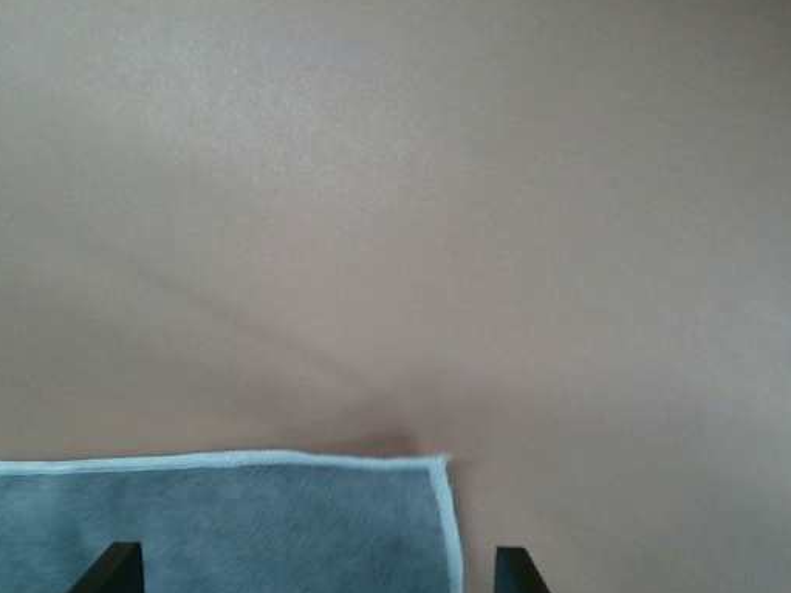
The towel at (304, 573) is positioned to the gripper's left.
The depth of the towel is 26 centimeters.
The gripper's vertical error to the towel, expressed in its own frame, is 5 centimeters down.
